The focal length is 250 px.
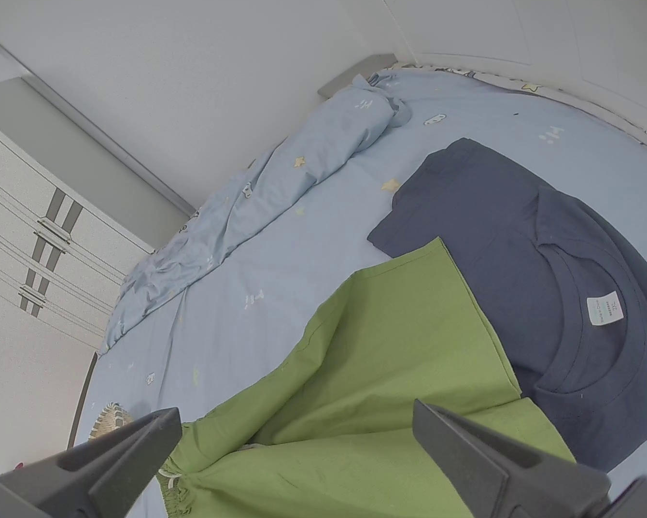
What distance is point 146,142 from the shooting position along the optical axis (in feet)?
4.177

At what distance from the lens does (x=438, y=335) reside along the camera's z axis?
0.821ft

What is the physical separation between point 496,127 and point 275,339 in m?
0.545

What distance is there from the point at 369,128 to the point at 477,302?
0.470 m

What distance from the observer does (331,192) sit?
557 millimetres

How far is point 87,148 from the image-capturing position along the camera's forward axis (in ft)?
3.428

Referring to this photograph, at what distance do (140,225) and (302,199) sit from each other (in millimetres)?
1134

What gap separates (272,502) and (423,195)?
456 mm

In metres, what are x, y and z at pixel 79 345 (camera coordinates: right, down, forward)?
(-2.231, 0.749, 1.556)

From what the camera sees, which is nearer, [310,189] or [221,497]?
[221,497]

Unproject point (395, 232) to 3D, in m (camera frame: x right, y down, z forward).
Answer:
(0.107, -0.041, 0.372)

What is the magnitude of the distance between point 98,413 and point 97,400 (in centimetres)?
10.1

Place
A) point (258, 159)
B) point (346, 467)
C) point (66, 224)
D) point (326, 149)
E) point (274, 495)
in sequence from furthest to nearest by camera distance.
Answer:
point (66, 224) → point (258, 159) → point (326, 149) → point (274, 495) → point (346, 467)

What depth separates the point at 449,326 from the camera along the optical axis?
0.249m

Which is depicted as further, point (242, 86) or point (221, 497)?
point (242, 86)

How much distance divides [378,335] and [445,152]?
313 millimetres

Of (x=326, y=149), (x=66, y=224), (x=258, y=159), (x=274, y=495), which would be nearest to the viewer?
(x=274, y=495)

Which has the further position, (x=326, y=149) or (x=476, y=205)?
(x=326, y=149)

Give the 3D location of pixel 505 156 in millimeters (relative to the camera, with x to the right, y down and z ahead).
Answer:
(288, -164, 342)

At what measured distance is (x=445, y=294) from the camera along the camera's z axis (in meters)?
0.275

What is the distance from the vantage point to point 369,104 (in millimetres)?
588

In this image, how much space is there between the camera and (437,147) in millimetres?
446

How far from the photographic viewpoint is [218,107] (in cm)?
128.0
